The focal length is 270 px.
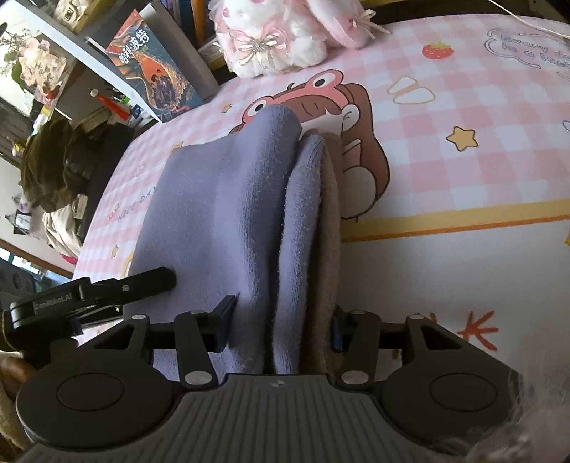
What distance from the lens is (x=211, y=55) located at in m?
0.40

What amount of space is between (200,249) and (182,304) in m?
0.04

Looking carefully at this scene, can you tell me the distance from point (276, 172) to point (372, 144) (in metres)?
0.10

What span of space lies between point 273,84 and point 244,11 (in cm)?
11.4

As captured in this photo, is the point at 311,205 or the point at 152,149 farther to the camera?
the point at 152,149

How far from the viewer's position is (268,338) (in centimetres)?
12.1

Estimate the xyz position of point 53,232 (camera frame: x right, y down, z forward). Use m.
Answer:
(-0.751, -0.018, 0.660)

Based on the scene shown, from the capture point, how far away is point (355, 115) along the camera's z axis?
216 mm

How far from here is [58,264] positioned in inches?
80.85

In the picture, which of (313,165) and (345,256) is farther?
(345,256)

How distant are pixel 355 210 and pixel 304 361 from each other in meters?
0.11

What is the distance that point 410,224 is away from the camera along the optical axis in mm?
154

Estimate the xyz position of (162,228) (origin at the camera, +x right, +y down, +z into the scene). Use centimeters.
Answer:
(-9.2, -0.8, 20.0)

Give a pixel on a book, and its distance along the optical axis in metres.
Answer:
[153,74], 0.390 metres

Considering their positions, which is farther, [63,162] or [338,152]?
[63,162]

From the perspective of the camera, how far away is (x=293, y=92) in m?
0.29

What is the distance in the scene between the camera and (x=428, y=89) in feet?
0.60

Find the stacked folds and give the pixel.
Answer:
(228, 199)

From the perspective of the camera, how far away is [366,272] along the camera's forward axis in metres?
0.16
